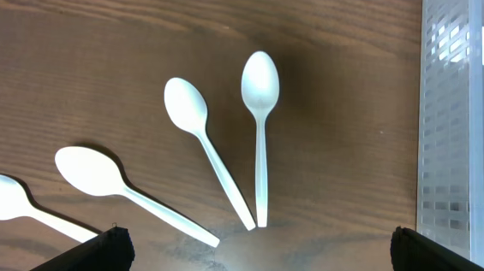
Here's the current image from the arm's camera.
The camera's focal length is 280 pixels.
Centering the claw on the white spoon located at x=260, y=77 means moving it 0.2 cm right and 1.1 cm up.
